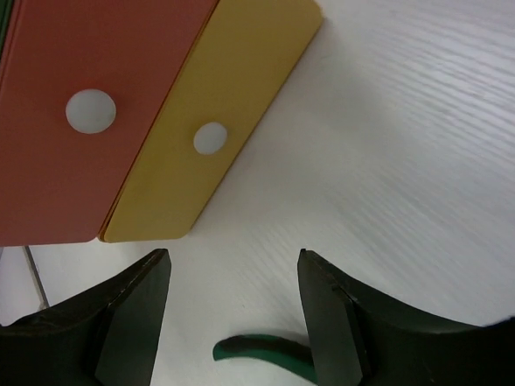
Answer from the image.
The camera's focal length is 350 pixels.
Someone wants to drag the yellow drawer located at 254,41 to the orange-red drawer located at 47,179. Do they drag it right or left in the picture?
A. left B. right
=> A
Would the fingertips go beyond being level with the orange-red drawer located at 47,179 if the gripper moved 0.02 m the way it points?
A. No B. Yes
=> A
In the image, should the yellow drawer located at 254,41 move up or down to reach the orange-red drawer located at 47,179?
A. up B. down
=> B
